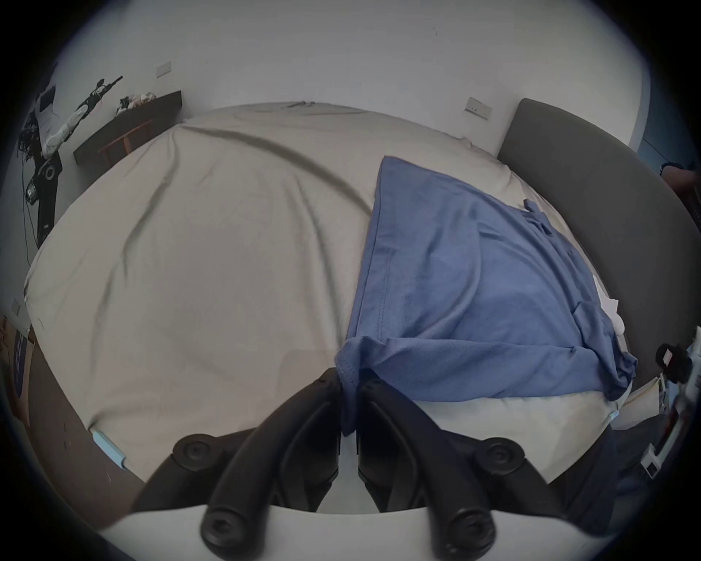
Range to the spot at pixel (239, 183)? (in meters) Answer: Roughly 0.28 m
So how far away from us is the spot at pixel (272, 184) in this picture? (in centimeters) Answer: Roughly 28 cm
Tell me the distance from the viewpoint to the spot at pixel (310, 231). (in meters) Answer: Roughly 0.23 m
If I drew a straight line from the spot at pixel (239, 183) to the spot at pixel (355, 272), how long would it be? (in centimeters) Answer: Roughly 24 cm
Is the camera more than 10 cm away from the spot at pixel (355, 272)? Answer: Yes
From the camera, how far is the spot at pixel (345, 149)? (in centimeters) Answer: Roughly 42 cm
